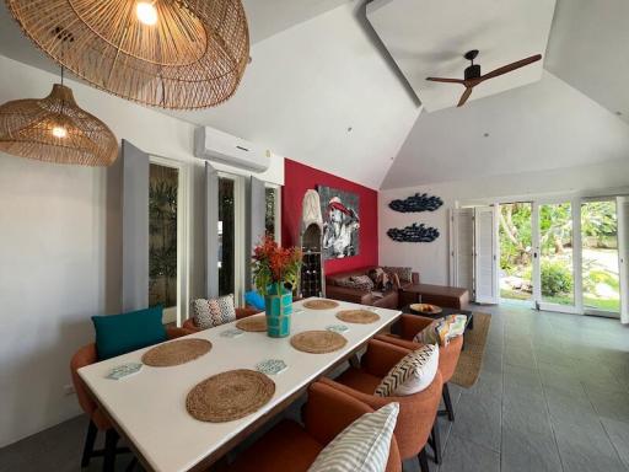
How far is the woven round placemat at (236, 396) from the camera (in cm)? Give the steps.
Edge pixels: (185, 409), (275, 382)
True size ≈ 38.3 cm
Apparent size = √((275 − 185)² + (409 − 382)²) = 94 px
Focal length ≈ 250 px
Distance from the camera = focal length × true size ÷ apparent size = 250 × 38.3 ÷ 94 = 101.9 cm
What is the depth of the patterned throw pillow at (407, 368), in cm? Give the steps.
Edge pixels: (382, 397), (436, 345)
True size ≈ 35.7 cm
Apparent size = √((436 − 382)² + (397 − 345)²) = 75 px
Distance from the camera = focal length × true size ÷ apparent size = 250 × 35.7 ÷ 75 = 119.0 cm
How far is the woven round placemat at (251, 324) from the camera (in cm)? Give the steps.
Edge pixels: (236, 323), (266, 323)
True size ≈ 23.3 cm
Apparent size = 266 − 236 = 30 px
Distance from the camera = focal length × true size ÷ apparent size = 250 × 23.3 ÷ 30 = 194.2 cm
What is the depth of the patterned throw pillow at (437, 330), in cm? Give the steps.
Edge pixels: (413, 340), (467, 322)
True size ≈ 38.2 cm
Apparent size = √((467 − 413)² + (340 − 322)²) = 57 px
Distance from the camera = focal length × true size ÷ apparent size = 250 × 38.2 ÷ 57 = 167.5 cm
